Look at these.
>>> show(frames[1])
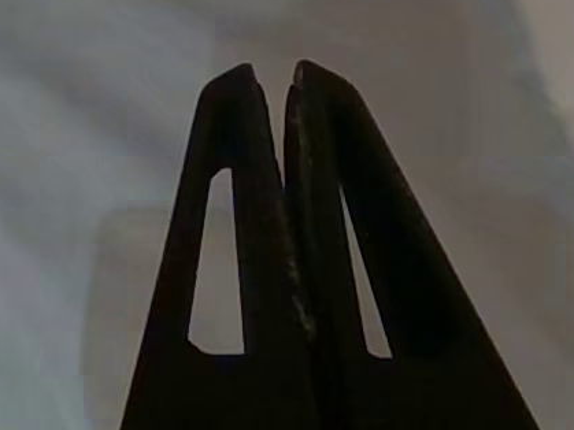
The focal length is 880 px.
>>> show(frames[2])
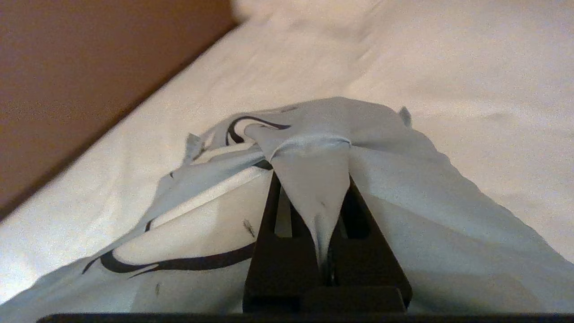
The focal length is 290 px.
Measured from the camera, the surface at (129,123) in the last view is 25.3 inches away.
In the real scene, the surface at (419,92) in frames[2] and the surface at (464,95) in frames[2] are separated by 3.6 inches, point to point.
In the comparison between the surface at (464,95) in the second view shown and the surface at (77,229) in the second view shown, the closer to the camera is the surface at (77,229) in the second view shown.
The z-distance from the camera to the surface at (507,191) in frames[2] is 19.5 inches.
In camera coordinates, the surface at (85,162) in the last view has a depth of 22.2 inches.
